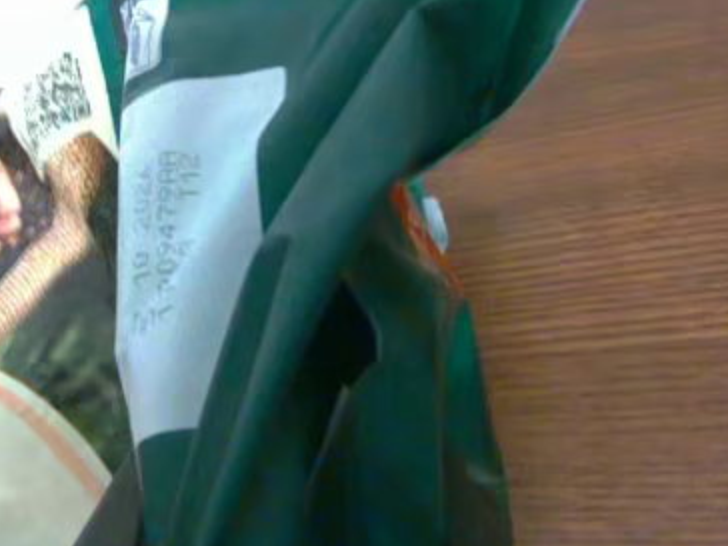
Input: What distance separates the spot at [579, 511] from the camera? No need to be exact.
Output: Approximately 16 cm.
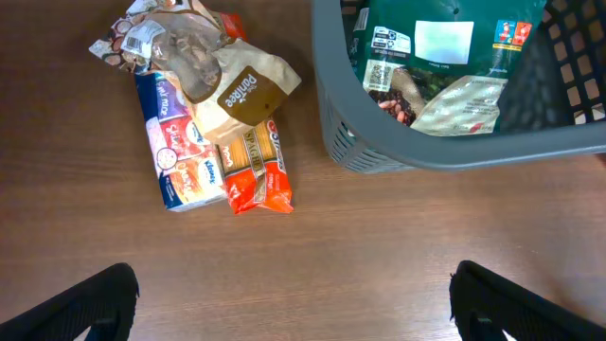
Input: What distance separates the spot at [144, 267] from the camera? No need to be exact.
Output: Approximately 40 cm.
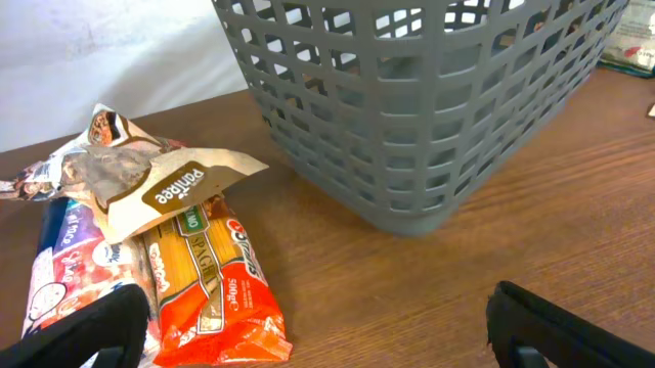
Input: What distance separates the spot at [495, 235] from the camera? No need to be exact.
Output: Approximately 29 cm.
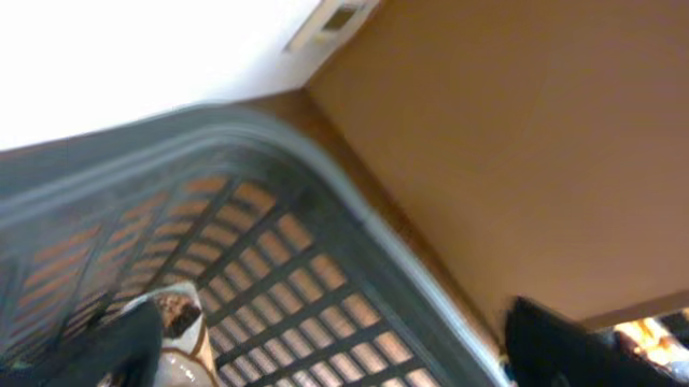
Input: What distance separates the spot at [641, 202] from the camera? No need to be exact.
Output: Approximately 62 cm.
